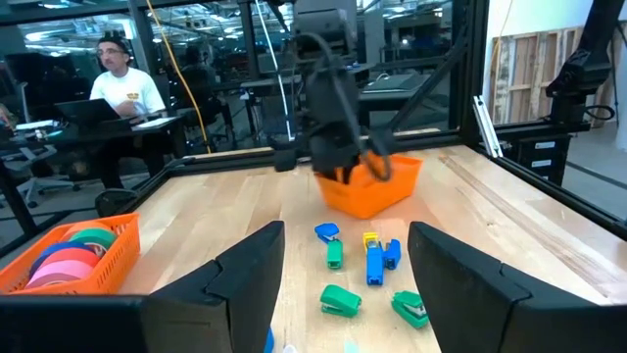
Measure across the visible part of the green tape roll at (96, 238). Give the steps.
Physical size ≈ 4.2 cm
Edge pixels: (81, 231), (110, 246)
Apparent size = √((110 − 81)² + (246 − 231)²) = 33 px
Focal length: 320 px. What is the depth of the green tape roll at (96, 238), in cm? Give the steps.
Depth = focal length × physical size ÷ apparent size = 320 × 4.2 ÷ 33 = 40.7 cm
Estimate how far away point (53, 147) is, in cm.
202.6
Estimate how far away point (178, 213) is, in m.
0.581
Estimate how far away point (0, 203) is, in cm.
307.6
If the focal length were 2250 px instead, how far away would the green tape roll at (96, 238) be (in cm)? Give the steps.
Depth = focal length × physical size ÷ apparent size = 2250 × 4.2 ÷ 33 = 286.4 cm
